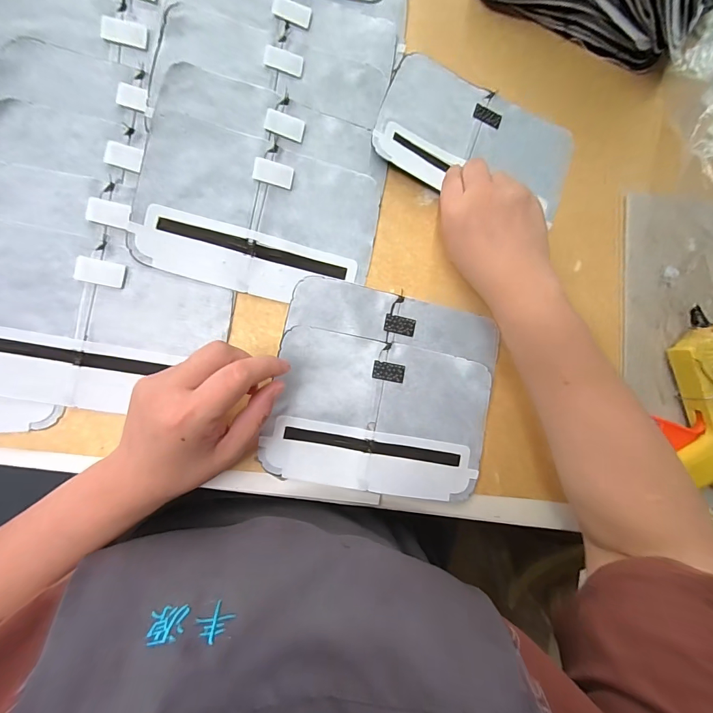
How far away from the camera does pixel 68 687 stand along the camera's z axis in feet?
0.482

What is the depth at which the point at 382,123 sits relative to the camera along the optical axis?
0.337 m

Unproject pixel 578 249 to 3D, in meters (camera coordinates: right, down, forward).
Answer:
(0.223, -0.108, 0.366)

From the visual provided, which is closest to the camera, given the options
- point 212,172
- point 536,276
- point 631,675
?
point 631,675

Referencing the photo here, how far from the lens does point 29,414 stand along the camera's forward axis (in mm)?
277

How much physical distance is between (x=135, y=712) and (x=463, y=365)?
11.75 inches

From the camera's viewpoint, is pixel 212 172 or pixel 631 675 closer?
pixel 631 675

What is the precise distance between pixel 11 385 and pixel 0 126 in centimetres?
19.9

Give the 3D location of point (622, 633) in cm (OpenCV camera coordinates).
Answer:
(15.5, 16.1, 21.2)

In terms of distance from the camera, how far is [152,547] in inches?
8.46

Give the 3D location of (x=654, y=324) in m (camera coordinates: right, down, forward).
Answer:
(0.304, -0.032, 0.372)

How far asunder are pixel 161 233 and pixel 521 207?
28.5cm

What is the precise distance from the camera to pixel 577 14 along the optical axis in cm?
36.0

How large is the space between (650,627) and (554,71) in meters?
0.484

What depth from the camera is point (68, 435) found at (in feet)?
0.927

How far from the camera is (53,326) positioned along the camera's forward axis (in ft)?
0.909

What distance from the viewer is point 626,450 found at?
0.252 metres

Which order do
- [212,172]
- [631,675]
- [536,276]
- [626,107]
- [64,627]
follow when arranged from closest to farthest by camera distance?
[64,627] → [631,675] → [536,276] → [212,172] → [626,107]

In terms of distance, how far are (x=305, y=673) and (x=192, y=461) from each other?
0.131 meters

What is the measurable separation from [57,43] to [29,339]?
0.783ft

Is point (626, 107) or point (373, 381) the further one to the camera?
point (626, 107)

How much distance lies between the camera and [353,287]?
1.077ft

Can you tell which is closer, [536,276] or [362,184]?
[536,276]
